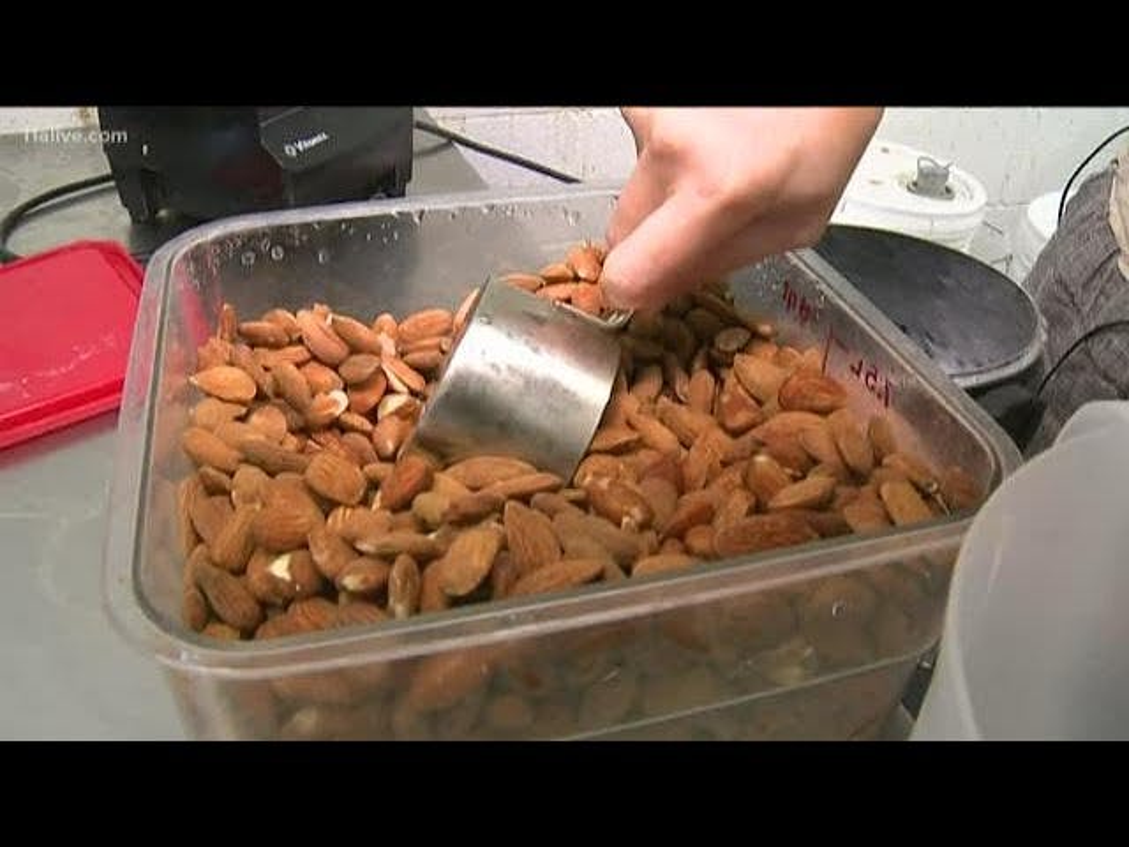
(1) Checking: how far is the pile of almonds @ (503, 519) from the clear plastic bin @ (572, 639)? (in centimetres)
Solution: Around 6.3cm, point to point.
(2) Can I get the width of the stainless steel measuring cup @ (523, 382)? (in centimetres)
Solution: Something like 7.6cm.
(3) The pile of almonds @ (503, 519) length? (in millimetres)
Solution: Around 240mm, longest side.
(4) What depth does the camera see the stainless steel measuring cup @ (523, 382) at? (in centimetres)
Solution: It's about 54.9cm away.
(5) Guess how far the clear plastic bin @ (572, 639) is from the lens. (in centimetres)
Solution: 45.7cm.
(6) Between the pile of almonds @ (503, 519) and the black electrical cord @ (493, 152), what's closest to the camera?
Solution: Closer: the pile of almonds
